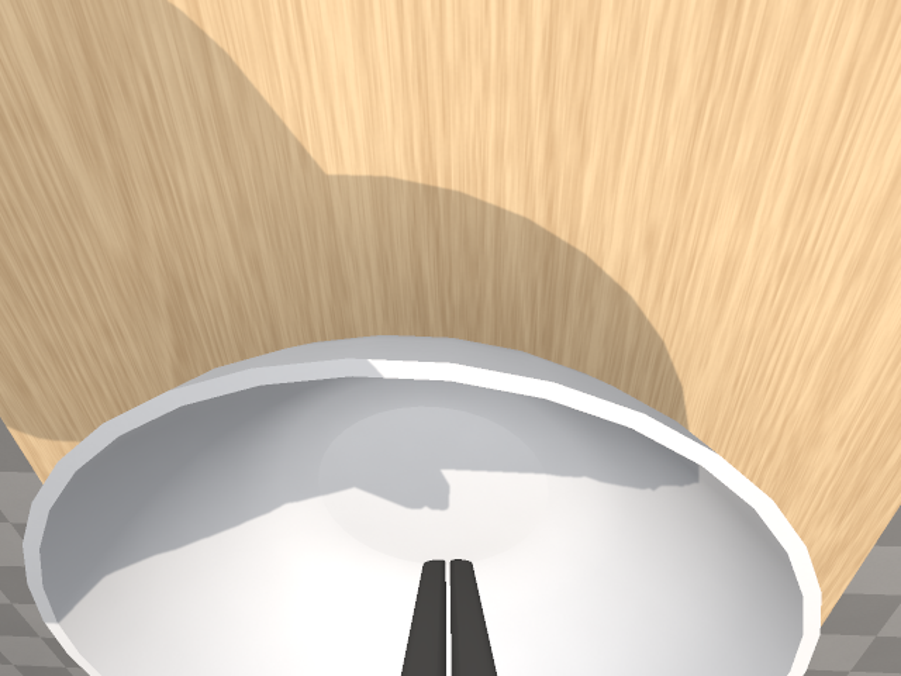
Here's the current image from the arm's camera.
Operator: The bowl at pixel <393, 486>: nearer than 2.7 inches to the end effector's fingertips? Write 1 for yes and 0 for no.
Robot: 1
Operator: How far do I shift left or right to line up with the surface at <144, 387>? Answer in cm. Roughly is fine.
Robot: left 8 centimetres
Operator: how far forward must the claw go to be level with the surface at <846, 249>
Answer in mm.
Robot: 7 millimetres
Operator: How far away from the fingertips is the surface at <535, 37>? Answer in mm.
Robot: 120 millimetres
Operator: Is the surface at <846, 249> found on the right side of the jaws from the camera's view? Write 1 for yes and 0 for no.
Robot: 1
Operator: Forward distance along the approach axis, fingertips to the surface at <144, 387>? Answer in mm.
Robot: 26 millimetres
